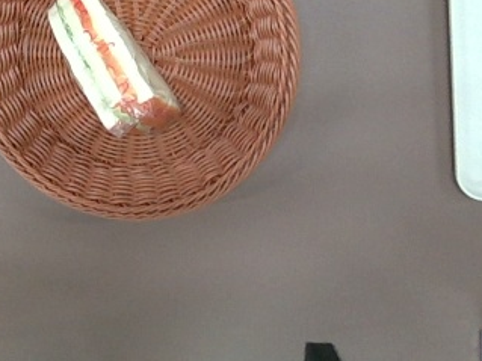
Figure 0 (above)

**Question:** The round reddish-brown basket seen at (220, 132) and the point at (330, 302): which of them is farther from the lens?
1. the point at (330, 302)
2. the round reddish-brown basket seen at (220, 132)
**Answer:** 1. the point at (330, 302)

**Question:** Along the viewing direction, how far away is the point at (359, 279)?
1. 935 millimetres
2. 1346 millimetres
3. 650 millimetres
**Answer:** 3. 650 millimetres

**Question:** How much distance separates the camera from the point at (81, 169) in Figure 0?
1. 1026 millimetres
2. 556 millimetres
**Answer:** 2. 556 millimetres

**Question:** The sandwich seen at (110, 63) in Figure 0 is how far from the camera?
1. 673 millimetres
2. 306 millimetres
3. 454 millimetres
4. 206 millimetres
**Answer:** 3. 454 millimetres

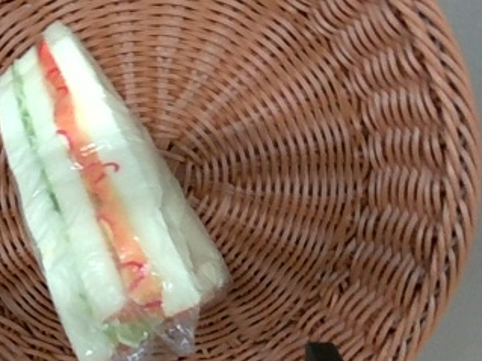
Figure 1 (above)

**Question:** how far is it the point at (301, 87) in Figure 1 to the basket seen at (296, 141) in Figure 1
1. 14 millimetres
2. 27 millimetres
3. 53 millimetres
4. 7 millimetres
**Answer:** 2. 27 millimetres

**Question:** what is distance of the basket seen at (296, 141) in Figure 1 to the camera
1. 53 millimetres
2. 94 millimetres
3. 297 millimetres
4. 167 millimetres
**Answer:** 3. 297 millimetres

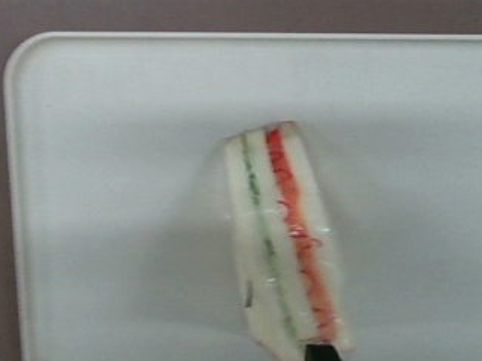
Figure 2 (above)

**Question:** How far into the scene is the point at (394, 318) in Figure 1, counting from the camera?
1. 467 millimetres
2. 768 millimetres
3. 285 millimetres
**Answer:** 3. 285 millimetres

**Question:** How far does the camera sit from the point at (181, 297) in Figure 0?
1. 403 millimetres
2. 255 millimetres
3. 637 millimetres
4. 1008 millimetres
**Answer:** 3. 637 millimetres

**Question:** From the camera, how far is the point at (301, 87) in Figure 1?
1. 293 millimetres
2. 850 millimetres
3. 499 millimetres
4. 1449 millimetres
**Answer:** 1. 293 millimetres

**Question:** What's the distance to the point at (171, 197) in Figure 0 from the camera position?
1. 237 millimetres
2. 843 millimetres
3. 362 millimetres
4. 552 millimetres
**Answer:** 4. 552 millimetres

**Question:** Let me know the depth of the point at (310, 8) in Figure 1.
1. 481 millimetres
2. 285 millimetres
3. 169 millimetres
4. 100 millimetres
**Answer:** 2. 285 millimetres

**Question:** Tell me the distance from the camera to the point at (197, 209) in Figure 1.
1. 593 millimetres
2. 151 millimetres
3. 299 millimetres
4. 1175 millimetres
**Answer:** 3. 299 millimetres

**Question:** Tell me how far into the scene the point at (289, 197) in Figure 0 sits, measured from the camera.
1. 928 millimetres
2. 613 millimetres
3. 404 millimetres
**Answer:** 2. 613 millimetres

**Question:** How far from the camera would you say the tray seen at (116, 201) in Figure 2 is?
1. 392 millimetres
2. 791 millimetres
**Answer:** 1. 392 millimetres

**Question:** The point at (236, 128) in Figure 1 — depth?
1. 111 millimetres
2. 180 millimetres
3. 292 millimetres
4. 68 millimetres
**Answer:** 3. 292 millimetres

